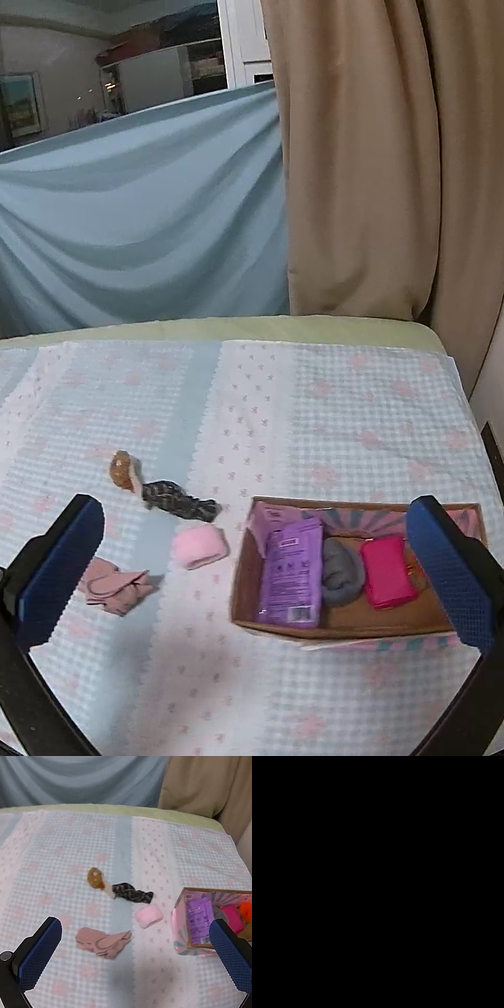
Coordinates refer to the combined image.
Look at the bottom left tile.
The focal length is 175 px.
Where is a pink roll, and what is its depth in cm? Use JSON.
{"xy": [148, 916], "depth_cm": 50.3}
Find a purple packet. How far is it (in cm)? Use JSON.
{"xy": [198, 920], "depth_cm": 47.3}
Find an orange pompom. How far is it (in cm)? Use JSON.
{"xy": [247, 910], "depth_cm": 49.7}
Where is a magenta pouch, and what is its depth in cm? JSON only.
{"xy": [231, 920], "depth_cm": 48.2}
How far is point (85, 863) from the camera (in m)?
0.626
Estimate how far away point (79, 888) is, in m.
0.557
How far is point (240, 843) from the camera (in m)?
0.976
